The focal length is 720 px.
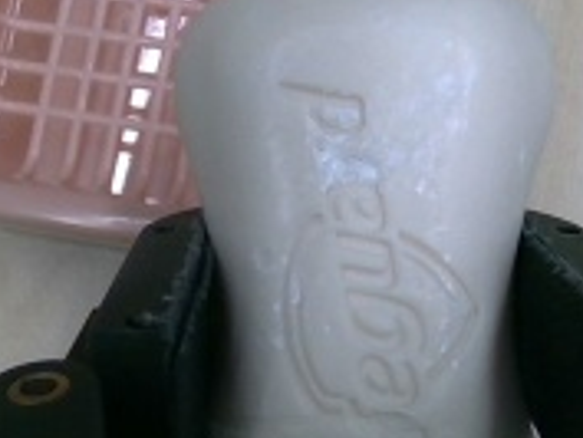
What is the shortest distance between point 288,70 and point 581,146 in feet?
0.39

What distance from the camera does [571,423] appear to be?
0.07 m

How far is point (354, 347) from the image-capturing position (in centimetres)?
7.4

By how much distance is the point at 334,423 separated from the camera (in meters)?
0.07

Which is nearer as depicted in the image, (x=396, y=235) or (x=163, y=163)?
(x=396, y=235)

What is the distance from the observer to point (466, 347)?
0.07 metres

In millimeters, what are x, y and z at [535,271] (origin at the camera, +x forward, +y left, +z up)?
(81, -28, -6)

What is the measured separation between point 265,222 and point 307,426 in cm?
2.2

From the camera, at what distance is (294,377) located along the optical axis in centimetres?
7.4

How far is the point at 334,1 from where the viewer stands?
7.7cm

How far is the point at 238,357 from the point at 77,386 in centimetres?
1.9

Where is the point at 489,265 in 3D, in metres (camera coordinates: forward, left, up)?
(0.078, -0.022, -0.005)

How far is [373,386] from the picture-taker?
7.3 centimetres

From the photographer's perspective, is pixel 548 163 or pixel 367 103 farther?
pixel 548 163

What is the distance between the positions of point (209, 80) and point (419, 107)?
0.077ft

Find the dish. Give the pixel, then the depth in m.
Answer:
[93,8], 0.166 m

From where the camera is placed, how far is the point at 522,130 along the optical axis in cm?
8.0
